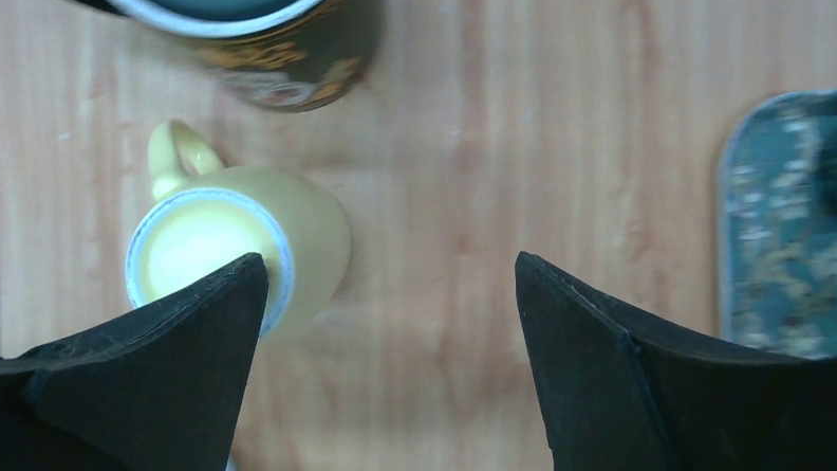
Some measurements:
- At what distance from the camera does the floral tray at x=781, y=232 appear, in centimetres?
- About 25.2 cm from the camera.
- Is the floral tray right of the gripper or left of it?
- Hmm, right.
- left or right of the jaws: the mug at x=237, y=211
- Looks like left.
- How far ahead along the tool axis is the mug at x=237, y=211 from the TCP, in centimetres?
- Around 1.1 cm forward.
